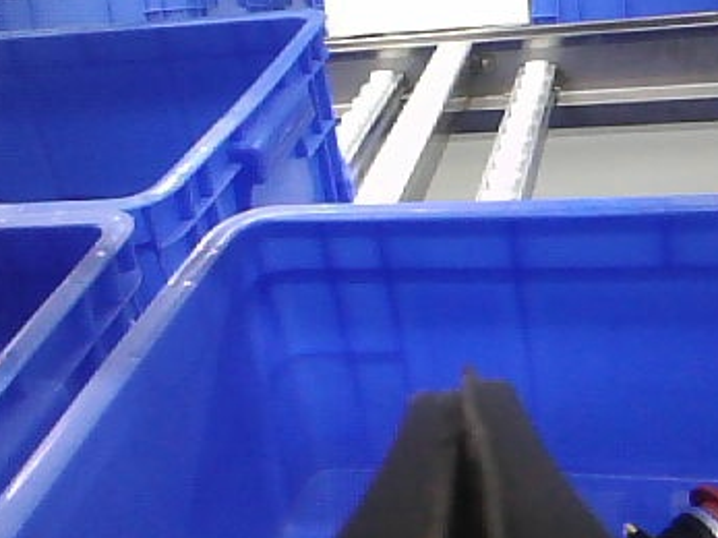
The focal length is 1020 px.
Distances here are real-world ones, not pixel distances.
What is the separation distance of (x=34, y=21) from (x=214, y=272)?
54.14 inches

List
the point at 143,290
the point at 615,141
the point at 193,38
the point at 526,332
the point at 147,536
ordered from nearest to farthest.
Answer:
1. the point at 147,536
2. the point at 526,332
3. the point at 143,290
4. the point at 193,38
5. the point at 615,141

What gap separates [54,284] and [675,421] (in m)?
0.326

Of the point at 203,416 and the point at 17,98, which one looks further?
the point at 17,98

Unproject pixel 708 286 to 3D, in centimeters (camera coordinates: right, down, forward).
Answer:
(15.9, 0.8, 45.5)

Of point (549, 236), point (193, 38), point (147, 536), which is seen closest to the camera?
point (147, 536)

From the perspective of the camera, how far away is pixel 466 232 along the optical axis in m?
0.472

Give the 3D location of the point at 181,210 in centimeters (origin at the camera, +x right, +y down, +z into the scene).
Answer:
(-9.7, -3.3, 56.5)

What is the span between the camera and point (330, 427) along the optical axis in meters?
0.557

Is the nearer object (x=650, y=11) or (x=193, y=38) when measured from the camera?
(x=193, y=38)

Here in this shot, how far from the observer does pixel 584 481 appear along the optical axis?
1.734 ft

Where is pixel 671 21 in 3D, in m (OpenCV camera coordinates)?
(0.339, -0.268, 1.071)

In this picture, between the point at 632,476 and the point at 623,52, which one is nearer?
the point at 632,476

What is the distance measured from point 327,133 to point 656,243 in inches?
14.97

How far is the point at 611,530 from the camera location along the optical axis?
0.499 metres

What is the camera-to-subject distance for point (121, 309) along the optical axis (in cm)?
51.0

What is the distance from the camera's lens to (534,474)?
92 mm

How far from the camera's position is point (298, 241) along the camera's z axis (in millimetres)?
499

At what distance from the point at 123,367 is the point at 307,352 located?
5.38 inches

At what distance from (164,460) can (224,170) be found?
22.4cm

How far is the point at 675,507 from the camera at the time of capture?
50.5cm

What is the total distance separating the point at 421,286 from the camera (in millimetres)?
494

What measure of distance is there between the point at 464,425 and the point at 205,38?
754 mm
